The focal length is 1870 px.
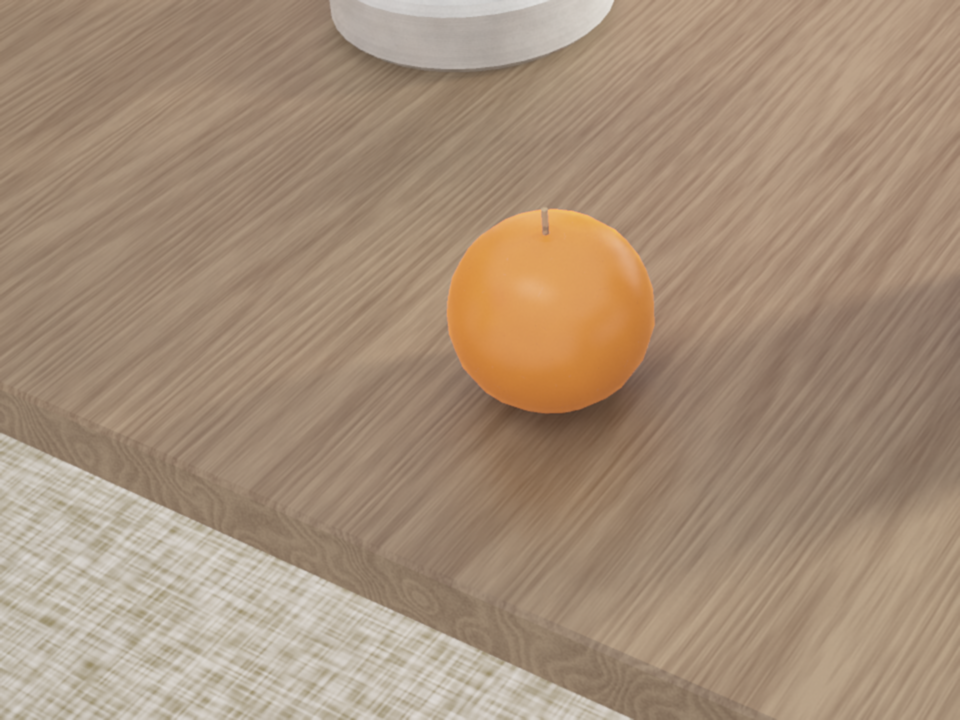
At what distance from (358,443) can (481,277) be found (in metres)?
0.08

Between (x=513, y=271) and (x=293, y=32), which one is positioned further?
(x=293, y=32)

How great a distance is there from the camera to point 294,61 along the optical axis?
2.953 feet

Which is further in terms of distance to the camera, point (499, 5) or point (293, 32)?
point (293, 32)

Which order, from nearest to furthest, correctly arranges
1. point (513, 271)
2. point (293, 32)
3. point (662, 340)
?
point (513, 271) → point (662, 340) → point (293, 32)

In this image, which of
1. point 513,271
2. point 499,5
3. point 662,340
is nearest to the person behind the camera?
point 513,271

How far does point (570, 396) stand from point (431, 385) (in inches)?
2.71

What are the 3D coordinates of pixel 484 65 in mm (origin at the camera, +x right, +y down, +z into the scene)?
(2, -138, 874)

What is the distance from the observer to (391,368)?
71.3cm

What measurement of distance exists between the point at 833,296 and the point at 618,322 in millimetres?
121

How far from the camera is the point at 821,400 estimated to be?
680 mm

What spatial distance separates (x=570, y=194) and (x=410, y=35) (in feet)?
0.43

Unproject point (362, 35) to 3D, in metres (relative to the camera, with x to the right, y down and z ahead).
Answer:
(-0.056, -0.154, 0.889)

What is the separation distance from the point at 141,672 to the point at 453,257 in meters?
1.03

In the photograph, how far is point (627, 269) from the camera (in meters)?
0.65

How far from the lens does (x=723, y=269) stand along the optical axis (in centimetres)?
74.6

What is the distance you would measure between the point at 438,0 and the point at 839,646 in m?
0.40

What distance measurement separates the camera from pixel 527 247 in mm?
650

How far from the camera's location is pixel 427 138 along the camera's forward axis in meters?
0.84

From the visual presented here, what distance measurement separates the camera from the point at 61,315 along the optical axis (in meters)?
0.75

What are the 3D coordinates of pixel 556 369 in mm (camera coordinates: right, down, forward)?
(26, 3, 646)

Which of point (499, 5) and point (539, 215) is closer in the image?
point (539, 215)

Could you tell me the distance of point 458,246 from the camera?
771 millimetres
